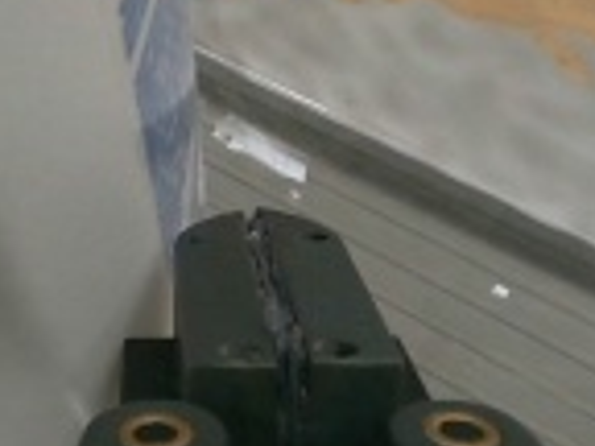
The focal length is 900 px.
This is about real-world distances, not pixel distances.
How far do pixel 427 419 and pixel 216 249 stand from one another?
3.7cm

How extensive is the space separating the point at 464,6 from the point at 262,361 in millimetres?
126

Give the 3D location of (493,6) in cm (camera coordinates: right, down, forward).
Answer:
(3.8, -4.3, 18.4)

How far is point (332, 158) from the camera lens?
227mm

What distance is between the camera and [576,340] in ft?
0.666

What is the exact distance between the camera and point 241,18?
22.9 cm

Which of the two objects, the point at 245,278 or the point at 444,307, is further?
the point at 444,307

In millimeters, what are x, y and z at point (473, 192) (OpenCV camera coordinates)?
(41, -7, 223)

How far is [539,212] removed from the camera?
21.8 centimetres

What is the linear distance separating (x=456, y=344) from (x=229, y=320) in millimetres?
122

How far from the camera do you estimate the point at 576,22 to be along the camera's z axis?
177 mm

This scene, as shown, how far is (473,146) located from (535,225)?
0.076ft

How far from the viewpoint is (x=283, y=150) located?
0.228 meters

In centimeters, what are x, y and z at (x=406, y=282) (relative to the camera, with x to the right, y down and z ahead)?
(2.4, 1.4, 20.9)

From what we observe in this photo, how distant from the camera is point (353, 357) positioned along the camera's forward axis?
0.080m

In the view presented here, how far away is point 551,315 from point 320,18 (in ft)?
0.279

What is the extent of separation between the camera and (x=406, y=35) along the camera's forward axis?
0.203 m

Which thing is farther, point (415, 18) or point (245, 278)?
point (415, 18)

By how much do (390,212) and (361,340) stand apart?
13.7 cm

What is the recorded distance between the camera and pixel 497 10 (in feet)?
0.603
